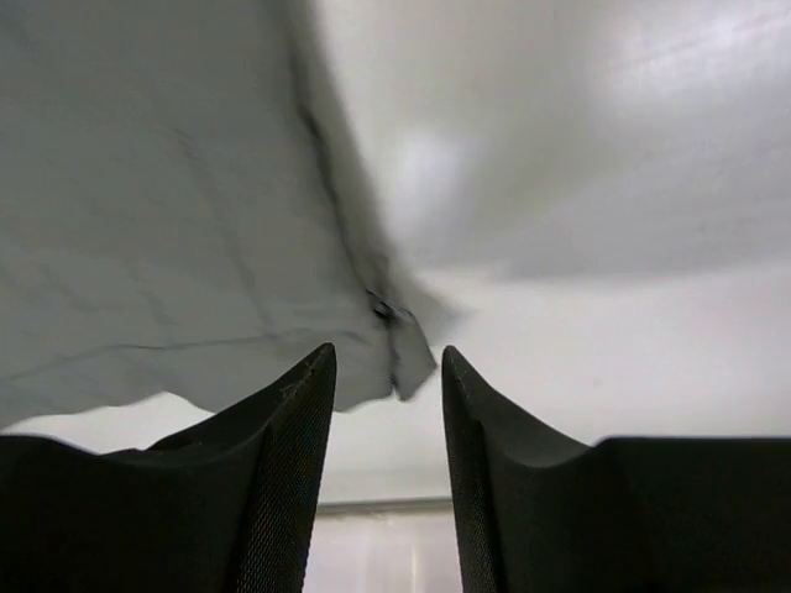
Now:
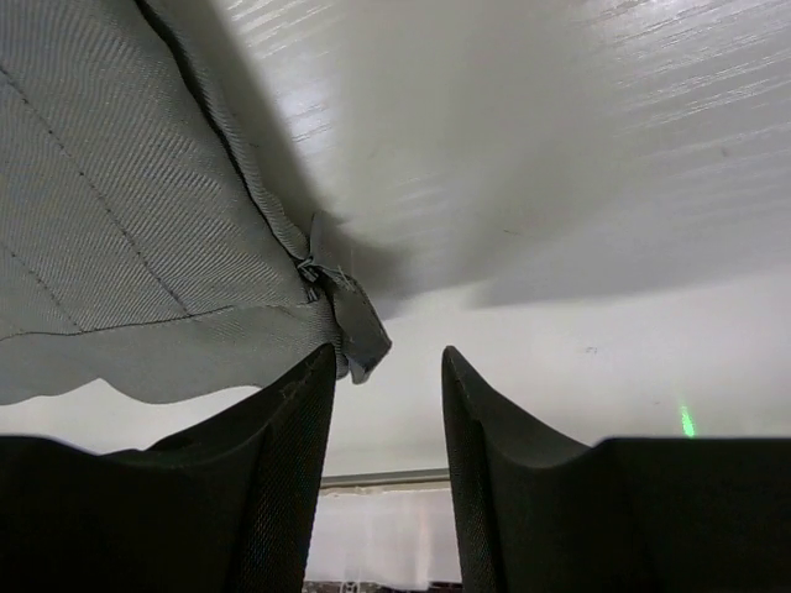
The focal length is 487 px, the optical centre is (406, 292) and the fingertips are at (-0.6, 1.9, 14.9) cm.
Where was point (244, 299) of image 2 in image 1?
[320, 324]
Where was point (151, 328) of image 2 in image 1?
[237, 346]
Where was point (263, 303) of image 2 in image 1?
[335, 328]
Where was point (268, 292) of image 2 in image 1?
[341, 317]
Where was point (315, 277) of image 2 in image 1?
[385, 311]
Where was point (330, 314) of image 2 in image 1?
[388, 340]
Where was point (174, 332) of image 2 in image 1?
[256, 352]
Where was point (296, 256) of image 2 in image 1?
[374, 288]
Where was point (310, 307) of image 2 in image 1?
[374, 333]
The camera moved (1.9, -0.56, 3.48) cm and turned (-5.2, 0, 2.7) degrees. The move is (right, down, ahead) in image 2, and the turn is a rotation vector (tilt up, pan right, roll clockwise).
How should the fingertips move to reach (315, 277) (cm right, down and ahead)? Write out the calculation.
In image 1: (385, 311)
Lens distortion: small
Corrected for the turn = (385, 311) rotated by (5.2, 0, -2.7) degrees = (385, 268)
Parallax in x = 385 − 315 = 70 px
Pixels from centre = 385 − 406 = -21 px
Depth = (focal length × move right − pixels from centre × move ahead) ÷ parallax = (487 × 1.9 − (-21) × 3.48) ÷ 70 = (925.3 − (-73.08)) ÷ 70 = 998.38 ÷ 70 = 14.3 cm
Right of the camera = (x − centre x) × depth ÷ focal length = (315 − 406) × 14.3 ÷ 487 = -2.7 cm
Down from the camera = (y − centre y) × depth ÷ focal length = (277 − 292) × 14.3 ÷ 487 = -0.4 cm
From the fingertips = (right, down, depth) − fingertips = (-2.7, -0.4, 14.3) − (-0.6, 1.9, 14.9) = (-2.1, -2.3, -0.6) cm
Is that point where the fingertips would close? no
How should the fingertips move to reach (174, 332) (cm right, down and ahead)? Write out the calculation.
In image 1: (256, 352)
Lens distortion: small
Corrected for the turn = (256, 352) rotated by (5.2, 0, -2.7) degrees = (259, 314)
Parallax in x = 259 − 174 = 85 px
Pixels from centre = 259 − 406 = -147 px
Depth = (focal length × move right − pixels from centre × move ahead) ÷ parallax = (487 × 1.9 − (-147) × 3.48) ÷ 85 = (925.3 − (-511.56)) ÷ 85 = 1436.86 ÷ 85 = 16.9 cm
Right of the camera = (x − centre x) × depth ÷ focal length = (174 − 406) × 16.9 ÷ 487 = -8.1 cm
Down from the camera = (y − centre y) × depth ÷ focal length = (332 − 292) × 16.9 ÷ 487 = 1.4 cm
From the fingertips = (right, down, depth) − fingertips = (-8.1, 1.4, 16.9) − (-0.6, 1.9, 14.9) = (-7.5, -0.5, 2.0) cm
Is that point where the fingertips would close? no
